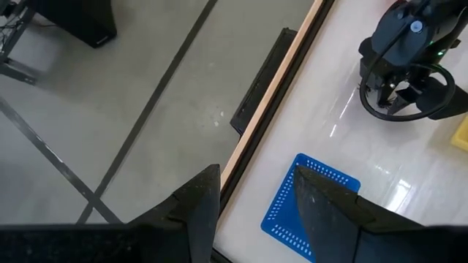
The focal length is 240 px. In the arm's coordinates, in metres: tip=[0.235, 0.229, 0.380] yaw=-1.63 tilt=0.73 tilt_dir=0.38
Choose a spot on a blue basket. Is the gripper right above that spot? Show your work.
Blue basket: pixel (281, 226)
Spot straight below the gripper: (312, 199)
Offset right in the image: about -0.059 m
Offset up in the image: about -0.050 m
Image right, in the arm's axes = (cos(yaw), sin(yaw)) = (cos(-1.63), sin(-1.63)) = (-0.059, -0.998)
Image up, in the arm's axes = (-sin(yaw), cos(yaw)) = (0.998, -0.059)
Move = offset right * image right + offset up * image up = -0.059 * (-0.059, -0.998) + (-0.050) * (0.998, -0.059) = (-0.046, 0.062) m
Target = tip + move = (0.235, 0.229) + (-0.046, 0.062) = (0.189, 0.291) m
Length of the move = sqrt((-0.046)^2 + 0.062^2) = 0.077 m
Lined up (within 0.02 m)? 0.077 >= 0.02, so no
